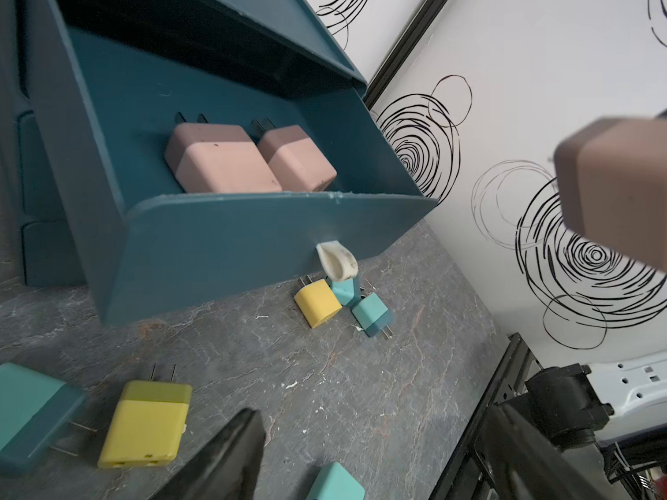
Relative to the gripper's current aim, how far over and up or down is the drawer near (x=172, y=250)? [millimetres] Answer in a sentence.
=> In the plane normal to the approach direction, the tool must move to align with the drawer near (x=172, y=250) by 61 millimetres left and 48 millimetres up.
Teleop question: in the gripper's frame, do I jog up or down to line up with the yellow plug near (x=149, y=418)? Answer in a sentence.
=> For pointing at the yellow plug near (x=149, y=418), the required vertical shift in the end effector's frame is down.
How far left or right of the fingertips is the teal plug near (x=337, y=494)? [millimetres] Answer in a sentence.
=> In the left-right direction, the teal plug near (x=337, y=494) is displaced from the claw by 30 millimetres left.
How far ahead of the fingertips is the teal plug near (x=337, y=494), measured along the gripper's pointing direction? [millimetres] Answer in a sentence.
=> Only counting the approach direction, the teal plug near (x=337, y=494) is forward of the fingertip plane by 71 millimetres.
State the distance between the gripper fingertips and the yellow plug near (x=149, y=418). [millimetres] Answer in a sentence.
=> The distance from the fingertips to the yellow plug near (x=149, y=418) is 187 millimetres.
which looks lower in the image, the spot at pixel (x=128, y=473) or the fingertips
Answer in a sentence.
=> The spot at pixel (x=128, y=473) is lower in the image.
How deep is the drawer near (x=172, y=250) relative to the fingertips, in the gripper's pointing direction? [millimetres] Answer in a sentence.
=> The forward distance from the fingertips along the gripper's pointing direction to the drawer near (x=172, y=250) is 19 millimetres.
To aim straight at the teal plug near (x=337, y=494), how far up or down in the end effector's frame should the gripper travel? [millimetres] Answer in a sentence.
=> In the end effector frame, the vertical misalignment between the approach axis and the teal plug near (x=337, y=494) is 188 millimetres down.
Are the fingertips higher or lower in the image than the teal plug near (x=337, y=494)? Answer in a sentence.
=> The fingertips are higher in the image.
